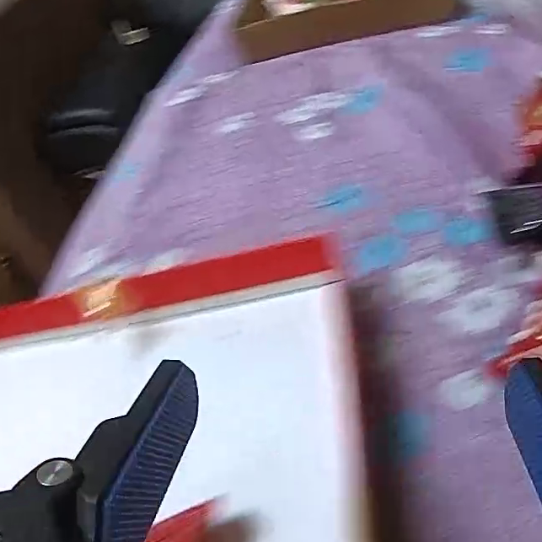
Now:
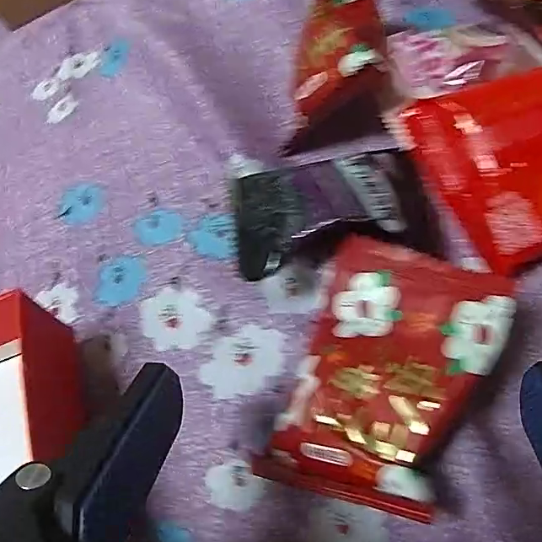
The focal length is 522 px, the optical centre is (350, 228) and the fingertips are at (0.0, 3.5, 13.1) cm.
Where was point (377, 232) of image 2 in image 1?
out of view
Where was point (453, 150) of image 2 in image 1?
out of view
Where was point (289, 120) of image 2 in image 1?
[516, 160]
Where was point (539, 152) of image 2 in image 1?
out of view
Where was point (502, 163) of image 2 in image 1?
out of view
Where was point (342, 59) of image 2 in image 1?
out of view
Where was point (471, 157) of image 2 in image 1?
out of view
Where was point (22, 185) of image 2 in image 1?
[282, 180]
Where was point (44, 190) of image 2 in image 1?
[305, 186]
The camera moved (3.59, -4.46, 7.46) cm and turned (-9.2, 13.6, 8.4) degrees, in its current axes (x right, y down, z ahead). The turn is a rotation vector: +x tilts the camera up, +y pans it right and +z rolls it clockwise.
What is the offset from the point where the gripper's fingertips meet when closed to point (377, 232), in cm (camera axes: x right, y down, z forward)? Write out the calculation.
In image 1: out of view, so can't triangulate
Depth ≈ 14.3 cm
Right of the camera = (x − centre x) × depth ÷ focal length = (377 − 350) × 14.3 ÷ 522 = 0.7 cm
Down from the camera = (y − centre y) × depth ÷ focal length = (232 − 228) × 14.3 ÷ 522 = 0.1 cm
Offset = (right, down, depth) − fingertips = (0.7, 0.1, 14.3) − (0.0, 3.5, 13.1) = (0.7, -3.4, 1.2) cm
Would closing now pinch that exact spot? no
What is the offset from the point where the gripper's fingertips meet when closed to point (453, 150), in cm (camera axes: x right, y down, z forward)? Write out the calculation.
In image 1: out of view, so can't triangulate
Depth ≈ 14.6 cm
Right of the camera = (x − centre x) × depth ÷ focal length = (453 − 350) × 14.6 ÷ 522 = 2.9 cm
Down from the camera = (y − centre y) × depth ÷ focal length = (150 − 228) × 14.6 ÷ 522 = -2.2 cm
Offset = (right, down, depth) − fingertips = (2.9, -2.2, 14.6) − (0.0, 3.5, 13.1) = (2.9, -5.7, 1.5) cm
Would closing now pinch that exact spot? no
